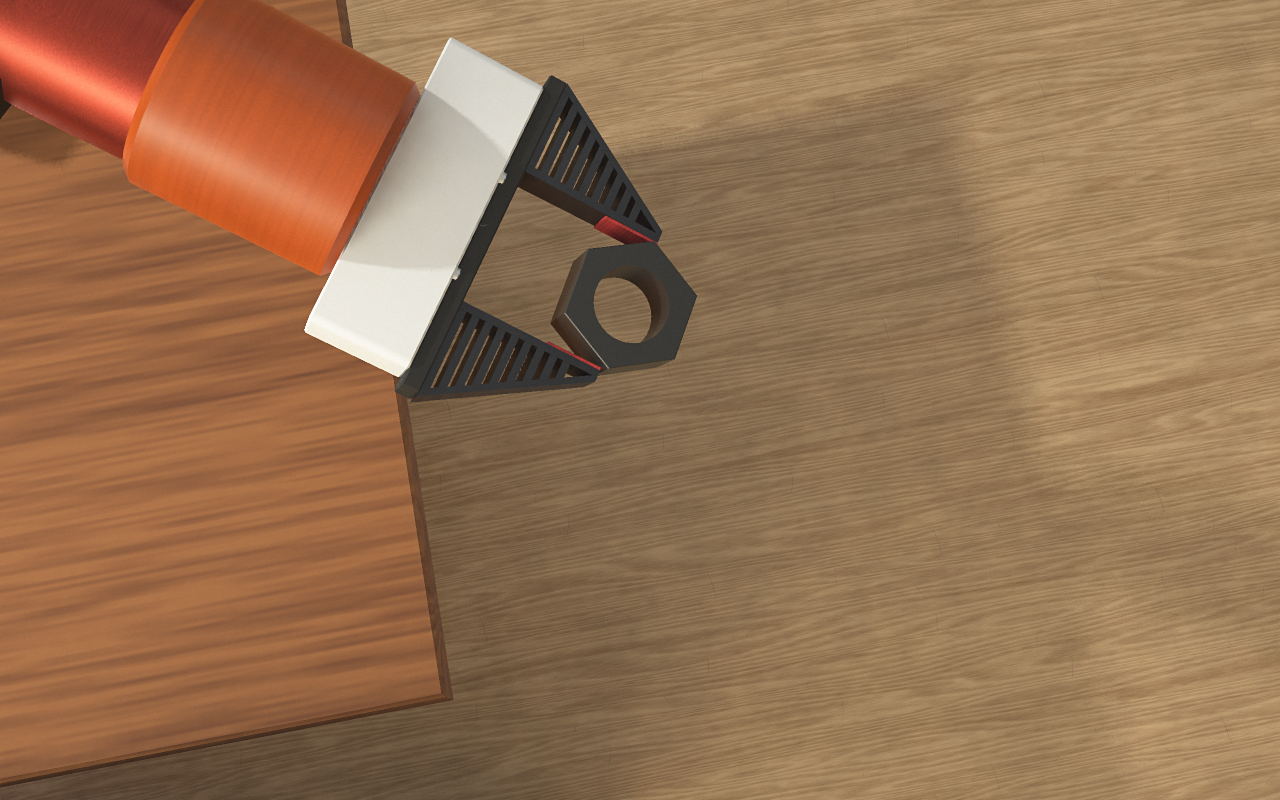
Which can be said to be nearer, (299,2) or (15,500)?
(15,500)

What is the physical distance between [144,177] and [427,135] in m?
0.08

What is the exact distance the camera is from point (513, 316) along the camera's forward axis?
1452 mm

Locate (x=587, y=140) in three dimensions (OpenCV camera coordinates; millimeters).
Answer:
(-17, -83, 458)

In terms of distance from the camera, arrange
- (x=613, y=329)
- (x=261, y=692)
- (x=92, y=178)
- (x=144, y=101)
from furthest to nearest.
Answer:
1. (x=613, y=329)
2. (x=92, y=178)
3. (x=261, y=692)
4. (x=144, y=101)

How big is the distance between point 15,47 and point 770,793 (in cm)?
108.2

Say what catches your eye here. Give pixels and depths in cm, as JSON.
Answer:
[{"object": "nut", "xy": [658, 291], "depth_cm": 46.4}]

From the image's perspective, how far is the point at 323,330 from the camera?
42.9 centimetres

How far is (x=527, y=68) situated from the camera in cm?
152.3

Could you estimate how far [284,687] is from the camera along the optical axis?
27.38 inches

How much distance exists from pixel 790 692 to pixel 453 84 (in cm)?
100.6

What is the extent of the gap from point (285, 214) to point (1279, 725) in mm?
1218

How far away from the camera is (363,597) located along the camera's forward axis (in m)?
0.71

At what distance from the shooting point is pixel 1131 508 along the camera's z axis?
139.9 cm

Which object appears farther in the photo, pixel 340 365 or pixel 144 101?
pixel 340 365

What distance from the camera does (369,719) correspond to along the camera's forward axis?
4.434 ft

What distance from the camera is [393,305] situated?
1.411 ft

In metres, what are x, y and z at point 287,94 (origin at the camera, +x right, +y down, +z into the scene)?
(-0.100, -0.087, 0.408)
